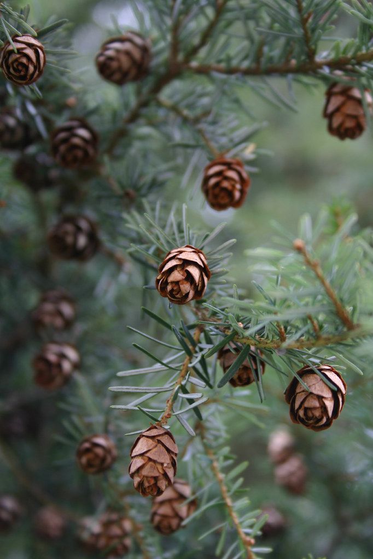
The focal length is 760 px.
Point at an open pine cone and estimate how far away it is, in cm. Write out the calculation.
Location: (153, 461)
Edge pixels: (147, 495), (158, 427)
Size in the image = √((158 − 147)² + (495 − 427)²) = 69 px
True size ≈ 2.1 cm
Distance = focal length × true size ÷ size in the image = 760 × 2.1 ÷ 69 = 23.1 cm
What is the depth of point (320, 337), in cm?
22.0
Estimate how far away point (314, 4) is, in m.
0.268
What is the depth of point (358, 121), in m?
0.294
